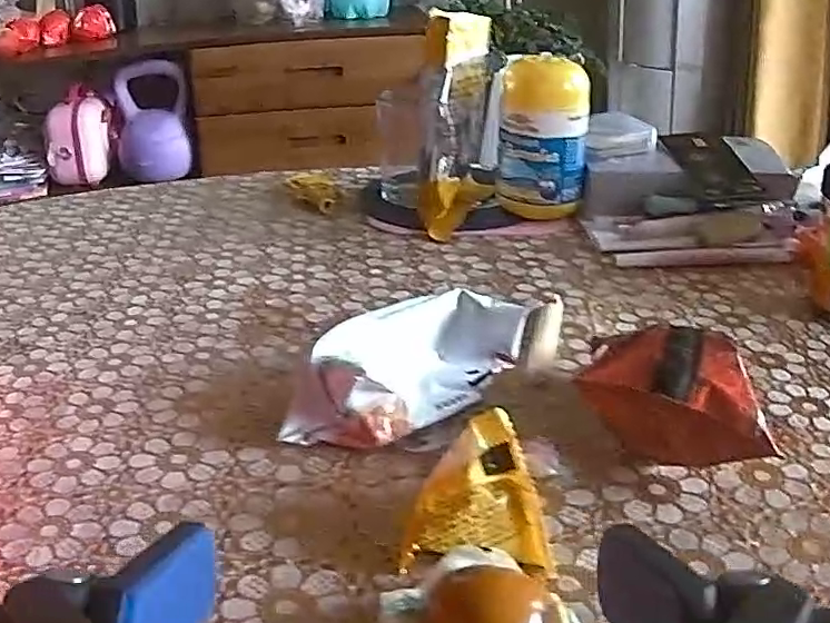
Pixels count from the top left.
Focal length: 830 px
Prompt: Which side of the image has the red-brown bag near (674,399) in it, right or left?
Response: right

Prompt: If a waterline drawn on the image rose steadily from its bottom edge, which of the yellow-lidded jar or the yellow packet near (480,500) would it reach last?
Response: the yellow-lidded jar

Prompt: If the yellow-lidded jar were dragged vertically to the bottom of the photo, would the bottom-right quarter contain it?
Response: yes

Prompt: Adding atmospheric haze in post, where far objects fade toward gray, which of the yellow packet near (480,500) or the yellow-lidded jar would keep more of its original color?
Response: the yellow packet

